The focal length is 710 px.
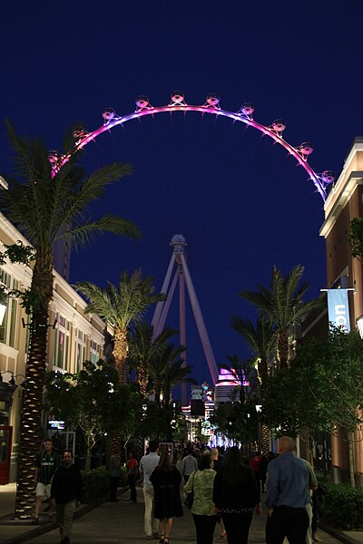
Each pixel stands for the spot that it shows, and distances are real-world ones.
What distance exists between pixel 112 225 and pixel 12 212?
333 cm

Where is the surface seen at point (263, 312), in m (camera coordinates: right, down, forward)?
(5.09, 2.50, 44.06)

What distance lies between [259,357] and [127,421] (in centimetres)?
2334

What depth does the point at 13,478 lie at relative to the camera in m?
33.9

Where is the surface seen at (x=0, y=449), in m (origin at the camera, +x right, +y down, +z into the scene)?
(-8.17, 8.00, 32.06)

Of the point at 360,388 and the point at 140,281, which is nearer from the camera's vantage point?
the point at 360,388

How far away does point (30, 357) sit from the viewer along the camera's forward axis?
1997 cm

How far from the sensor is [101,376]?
30984mm

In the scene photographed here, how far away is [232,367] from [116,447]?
46.0 m

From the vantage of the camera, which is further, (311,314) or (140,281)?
(311,314)

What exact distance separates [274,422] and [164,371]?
29.8 m

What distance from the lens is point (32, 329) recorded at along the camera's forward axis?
20.2 m

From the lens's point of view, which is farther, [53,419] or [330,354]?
[53,419]

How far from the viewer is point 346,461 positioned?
1296 inches

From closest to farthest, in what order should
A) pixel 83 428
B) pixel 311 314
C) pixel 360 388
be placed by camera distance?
pixel 360 388
pixel 83 428
pixel 311 314

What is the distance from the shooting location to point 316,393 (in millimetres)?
21312

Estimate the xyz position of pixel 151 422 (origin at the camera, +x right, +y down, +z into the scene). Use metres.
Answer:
(-2.02, 10.04, 47.25)

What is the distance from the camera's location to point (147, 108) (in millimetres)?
46656

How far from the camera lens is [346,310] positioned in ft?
103

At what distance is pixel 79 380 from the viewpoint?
3158cm

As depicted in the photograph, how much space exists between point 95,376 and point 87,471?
5736 millimetres

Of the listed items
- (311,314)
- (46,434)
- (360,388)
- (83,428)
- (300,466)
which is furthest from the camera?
(311,314)

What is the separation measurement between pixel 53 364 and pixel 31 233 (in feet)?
78.3
